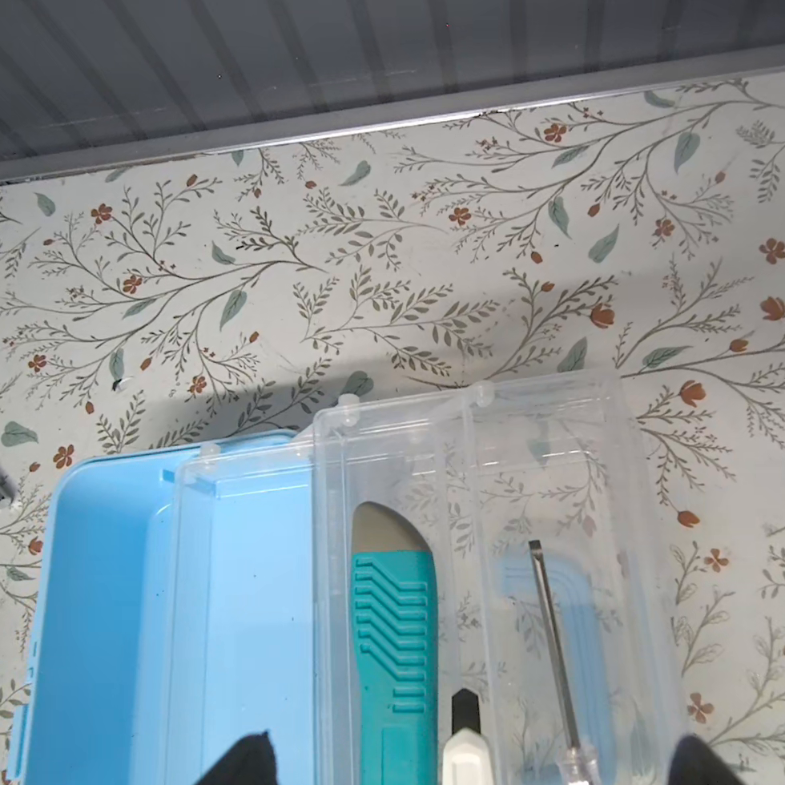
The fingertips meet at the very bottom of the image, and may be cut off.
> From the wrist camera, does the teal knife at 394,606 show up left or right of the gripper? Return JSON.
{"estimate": "left"}
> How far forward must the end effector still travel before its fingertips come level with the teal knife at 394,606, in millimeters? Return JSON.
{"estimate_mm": 97}
